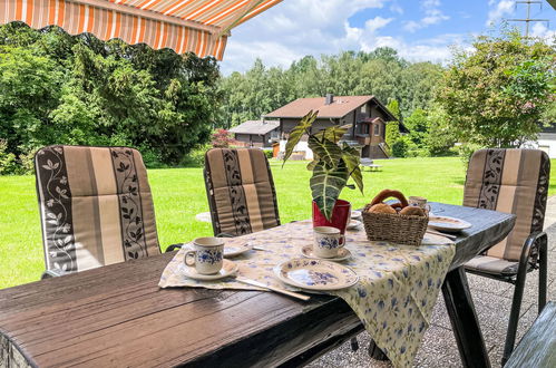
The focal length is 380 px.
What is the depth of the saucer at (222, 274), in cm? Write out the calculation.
Edge pixels: (182, 274), (238, 267)
Real size ≈ 16.3 cm
Size in pixels = sqrt((238 - 182)^2 + (274 - 267)^2) = 56 px
Distance = focal length * real size / size in pixels = 380 * 16.3 / 56 = 110.6 cm
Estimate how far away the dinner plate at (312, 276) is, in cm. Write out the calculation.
Edge pixels: (275, 270), (358, 278)
Real size ≈ 23.9 cm
Size in pixels = sqrt((358 - 275)^2 + (278 - 270)^2) = 83 px
Distance = focal length * real size / size in pixels = 380 * 23.9 / 83 = 109.4 cm
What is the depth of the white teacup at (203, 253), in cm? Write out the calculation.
Edge pixels: (183, 256), (223, 256)
Real size ≈ 11.3 cm
Size in pixels = 223 - 183 = 40 px
Distance = focal length * real size / size in pixels = 380 * 11.3 / 40 = 107.3 cm
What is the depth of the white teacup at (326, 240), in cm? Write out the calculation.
Edge pixels: (328, 226), (328, 258)
Real size ≈ 10.6 cm
Size in pixels = 258 - 226 = 32 px
Distance = focal length * real size / size in pixels = 380 * 10.6 / 32 = 125.9 cm
